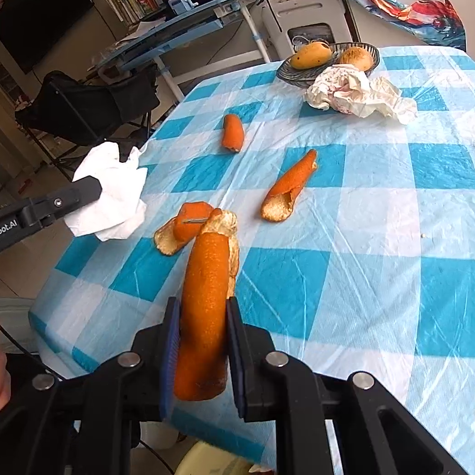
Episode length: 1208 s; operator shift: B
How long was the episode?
1208 s
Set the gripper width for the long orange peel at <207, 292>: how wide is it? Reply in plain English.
Approximately 1.9 centimetres.
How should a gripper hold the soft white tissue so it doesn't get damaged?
Pinch it gently and lift it slowly so it doesn't tear.
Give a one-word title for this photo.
Tidying
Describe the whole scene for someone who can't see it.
Black gripper jaws hold a long orange piece above a table with a blue and white checked cover, where more orange pieces are scattered. Another gripper on the left holds a white tissue, and a dark bowl with yellow-orange items sits at the far end beside crumpled white paper. A black folding chair and other furniture stand in the background.
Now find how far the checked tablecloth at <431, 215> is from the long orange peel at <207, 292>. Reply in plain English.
Approximately 14.0 centimetres.
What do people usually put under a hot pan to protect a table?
A trivet
